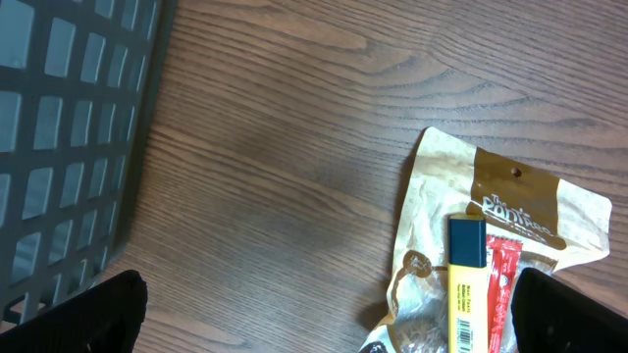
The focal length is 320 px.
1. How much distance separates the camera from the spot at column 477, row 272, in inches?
8.6 in
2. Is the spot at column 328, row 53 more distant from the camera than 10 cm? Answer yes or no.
yes
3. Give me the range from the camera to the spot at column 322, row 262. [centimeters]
27.7 cm
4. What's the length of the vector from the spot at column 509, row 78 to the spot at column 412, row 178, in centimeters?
10.9 cm
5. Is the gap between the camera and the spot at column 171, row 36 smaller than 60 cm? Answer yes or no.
yes
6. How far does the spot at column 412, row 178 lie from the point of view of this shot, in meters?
0.241 m
